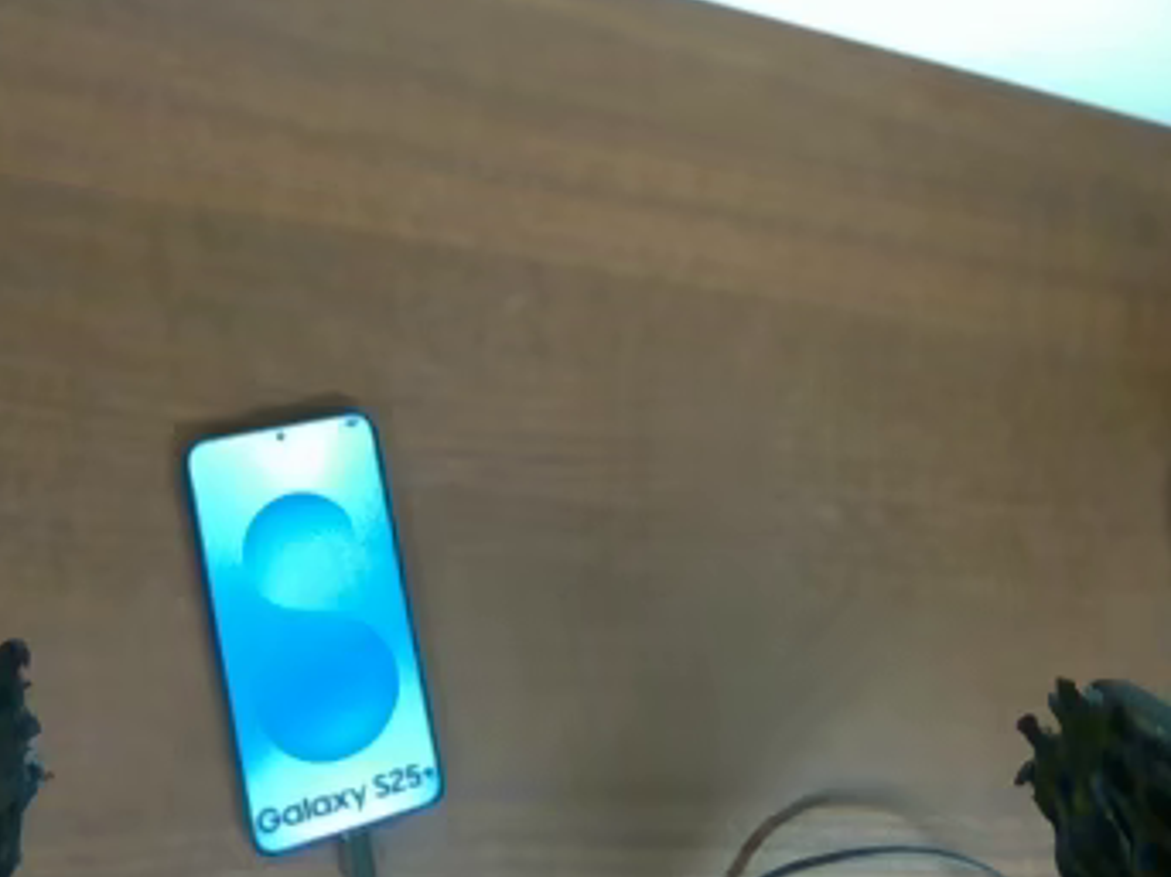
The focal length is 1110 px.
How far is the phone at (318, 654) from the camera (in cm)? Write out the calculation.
Actual span ≈ 15.5 cm
Edges: (275, 428), (351, 827)
Span in the image = √((351 − 275)² + (827 − 428)²) = 406 px
Depth = focal length × actual span / span in the image = 1110 × 15.5 / 406 = 42.4 cm
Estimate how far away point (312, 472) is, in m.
0.438
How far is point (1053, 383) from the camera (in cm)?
60.8
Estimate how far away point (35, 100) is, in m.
0.432
